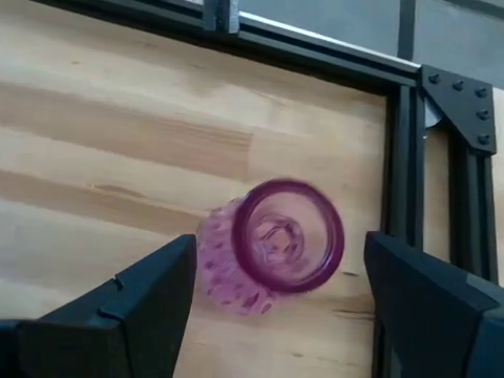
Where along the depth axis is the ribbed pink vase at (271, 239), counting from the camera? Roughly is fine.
0.11 m.
